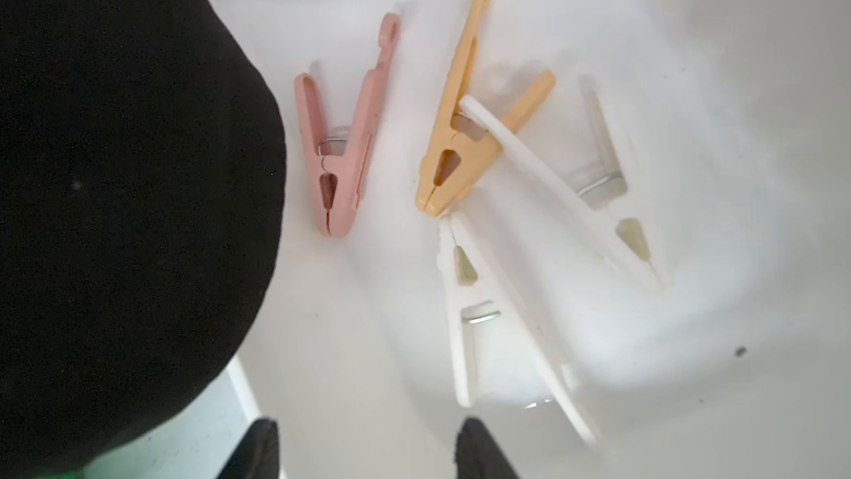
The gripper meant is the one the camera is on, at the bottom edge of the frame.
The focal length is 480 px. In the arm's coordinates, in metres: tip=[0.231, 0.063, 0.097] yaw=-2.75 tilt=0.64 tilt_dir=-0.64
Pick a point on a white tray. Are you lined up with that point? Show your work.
White tray: pixel (812, 136)
Going straight down, the gripper lands at: (446, 349)
Offset right in the picture ≈ 0.097 m
Offset up in the picture ≈ 0.062 m
Picture right, in the arm's axes = (cos(yaw), sin(yaw)) = (cos(-2.75), sin(-2.75)) = (-0.924, -0.382)
Picture up, in the arm's axes = (-sin(yaw), cos(yaw)) = (0.382, -0.924)
Move = offset right × picture right + offset up × picture up = 0.097 × (-0.924, -0.382) + 0.062 × (0.382, -0.924) = (-0.066, -0.094) m
Goal = tip + move = (0.231, 0.063) + (-0.066, -0.094) = (0.165, -0.031) m
Distance to move = √((-0.066)² + (-0.094)²) = 0.115 m
Lined up (within 0.02 m)? 0.115 ≥ 0.02, so no
